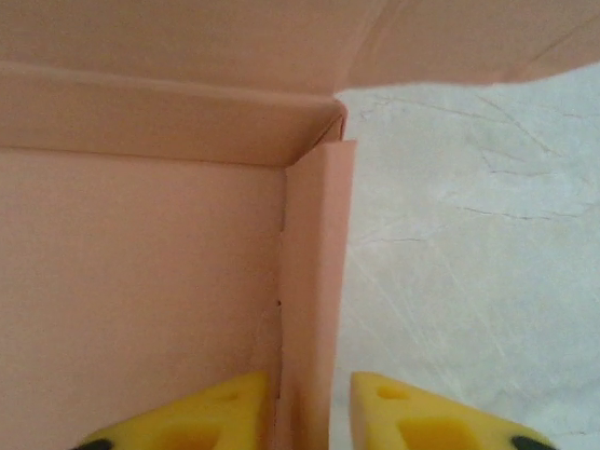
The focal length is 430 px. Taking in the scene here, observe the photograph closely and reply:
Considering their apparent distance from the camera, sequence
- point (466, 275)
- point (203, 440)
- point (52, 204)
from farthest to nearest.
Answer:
point (466, 275) → point (52, 204) → point (203, 440)

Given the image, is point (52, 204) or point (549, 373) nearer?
point (52, 204)

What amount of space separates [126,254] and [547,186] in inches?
5.14

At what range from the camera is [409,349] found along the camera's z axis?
0.126 m

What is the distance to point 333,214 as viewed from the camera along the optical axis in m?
0.068

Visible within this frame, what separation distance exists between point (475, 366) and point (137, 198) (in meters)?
0.112

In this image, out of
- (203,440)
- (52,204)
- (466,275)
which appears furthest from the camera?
(466,275)

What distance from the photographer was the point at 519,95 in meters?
0.135

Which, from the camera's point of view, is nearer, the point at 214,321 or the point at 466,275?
the point at 214,321

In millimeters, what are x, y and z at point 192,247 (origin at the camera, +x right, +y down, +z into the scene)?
(-27, 6, 105)

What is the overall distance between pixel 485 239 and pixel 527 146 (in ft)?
0.111

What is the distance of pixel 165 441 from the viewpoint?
7.0 centimetres

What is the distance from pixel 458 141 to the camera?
0.130m

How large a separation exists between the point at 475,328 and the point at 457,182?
0.046 metres

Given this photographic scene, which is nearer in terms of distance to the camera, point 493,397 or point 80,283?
point 80,283

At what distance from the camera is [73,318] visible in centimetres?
10.0

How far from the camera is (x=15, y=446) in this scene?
0.321 ft

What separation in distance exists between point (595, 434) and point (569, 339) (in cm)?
3.7

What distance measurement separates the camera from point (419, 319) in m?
0.127

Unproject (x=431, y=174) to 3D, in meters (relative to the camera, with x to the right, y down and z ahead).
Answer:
(0.039, -0.015, 0.127)

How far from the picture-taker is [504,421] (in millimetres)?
67

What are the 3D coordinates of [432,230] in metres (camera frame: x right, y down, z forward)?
(0.040, 0.002, 0.128)

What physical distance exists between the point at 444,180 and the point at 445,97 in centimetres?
2.5
